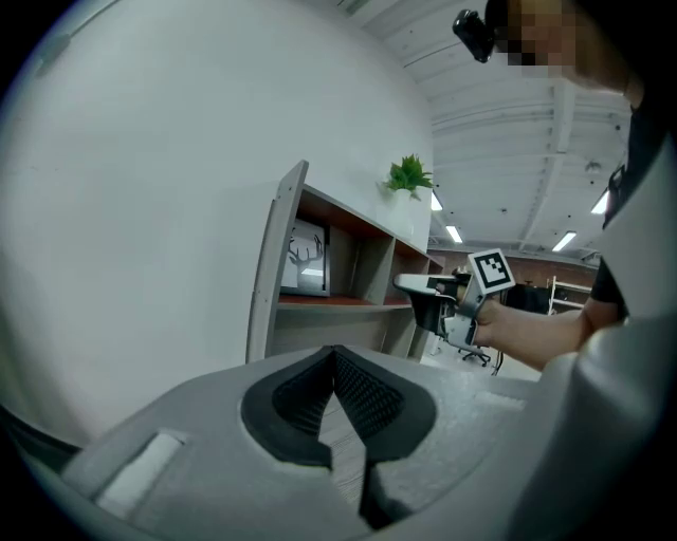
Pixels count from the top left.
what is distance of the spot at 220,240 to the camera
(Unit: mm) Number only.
296
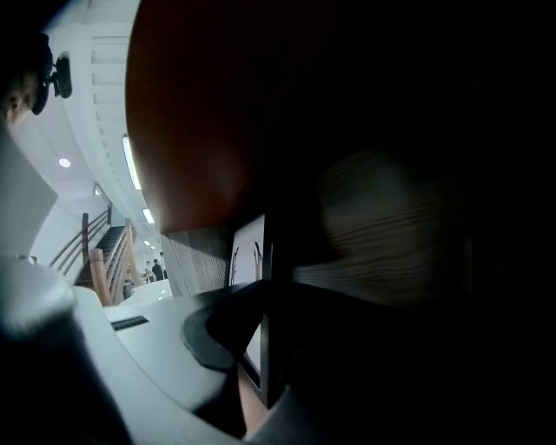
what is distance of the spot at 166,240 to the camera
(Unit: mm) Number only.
172
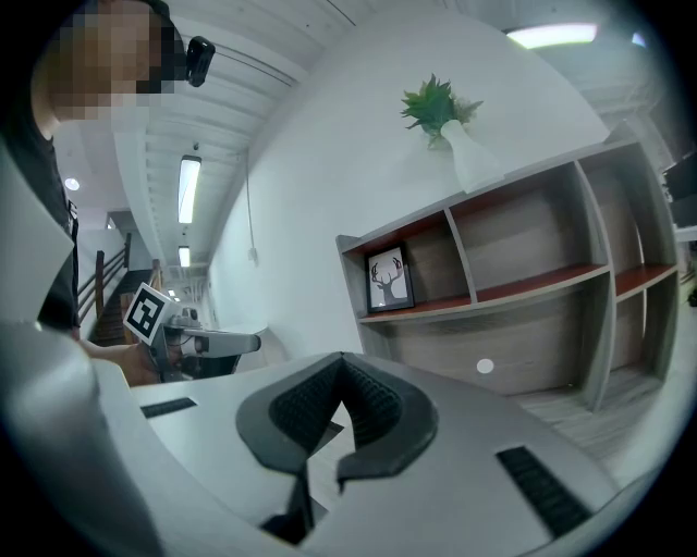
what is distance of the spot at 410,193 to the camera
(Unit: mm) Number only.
476
